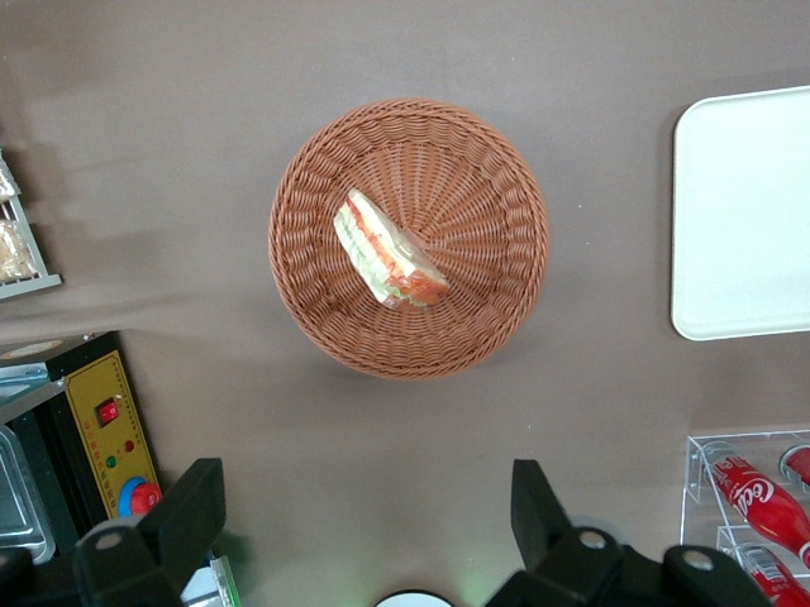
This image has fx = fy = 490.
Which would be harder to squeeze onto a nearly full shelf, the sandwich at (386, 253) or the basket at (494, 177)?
the basket
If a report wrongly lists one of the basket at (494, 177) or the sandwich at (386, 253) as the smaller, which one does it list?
the basket
